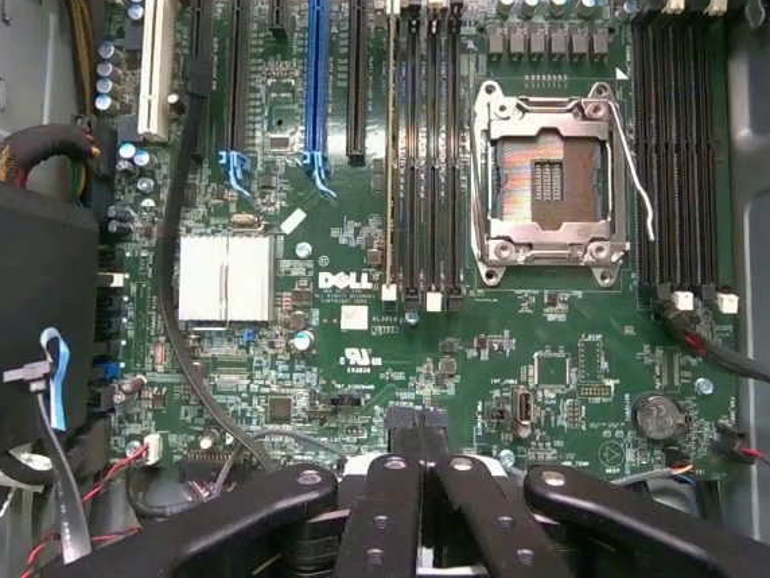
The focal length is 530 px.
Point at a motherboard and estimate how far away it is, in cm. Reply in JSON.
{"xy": [459, 167], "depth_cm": 26.3}
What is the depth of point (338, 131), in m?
0.27
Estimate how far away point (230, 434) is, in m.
0.25
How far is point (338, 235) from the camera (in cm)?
26.5
